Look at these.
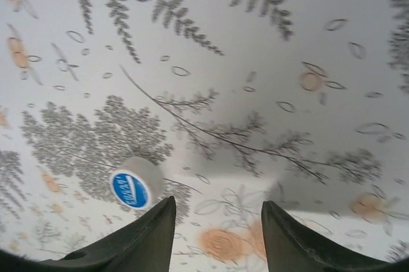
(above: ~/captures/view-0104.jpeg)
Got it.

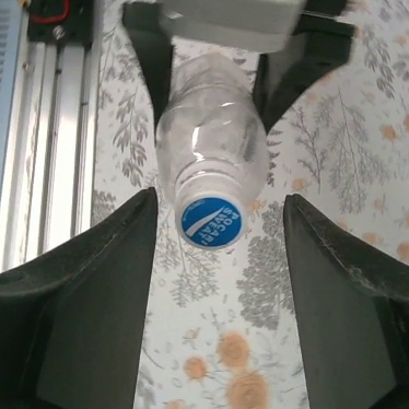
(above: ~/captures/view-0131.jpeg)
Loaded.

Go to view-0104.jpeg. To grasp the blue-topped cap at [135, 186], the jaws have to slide left.
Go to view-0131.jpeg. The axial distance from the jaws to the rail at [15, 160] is 18.9 cm.
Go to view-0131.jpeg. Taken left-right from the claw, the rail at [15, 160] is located 21.3 cm to the left.
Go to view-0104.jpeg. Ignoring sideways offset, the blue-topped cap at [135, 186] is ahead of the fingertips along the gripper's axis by 1.4 cm.
